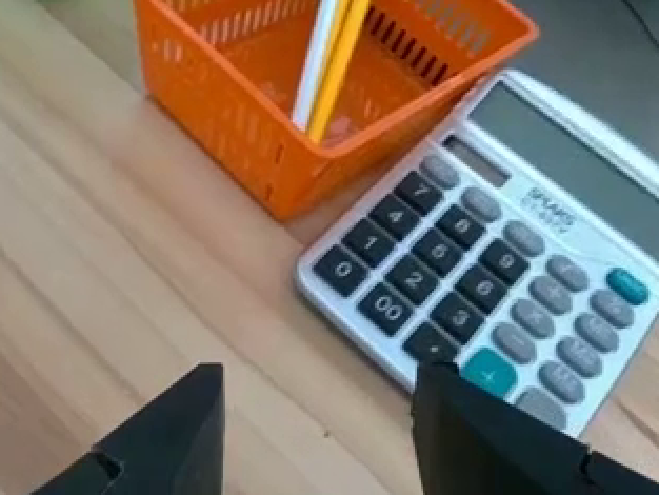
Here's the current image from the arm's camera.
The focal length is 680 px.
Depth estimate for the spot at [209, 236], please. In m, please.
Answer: 0.263 m
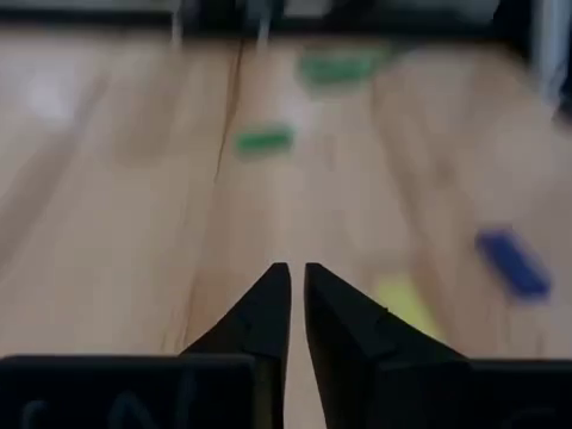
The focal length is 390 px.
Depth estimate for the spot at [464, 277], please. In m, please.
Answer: 0.237 m
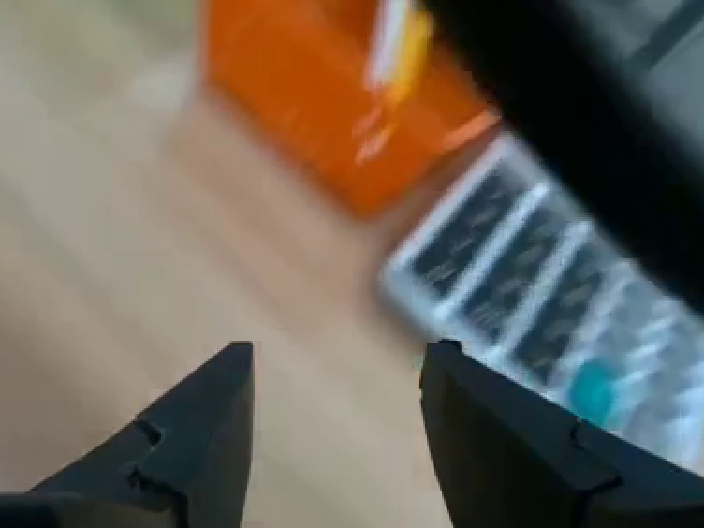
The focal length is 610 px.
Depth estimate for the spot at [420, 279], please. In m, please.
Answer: 0.206 m
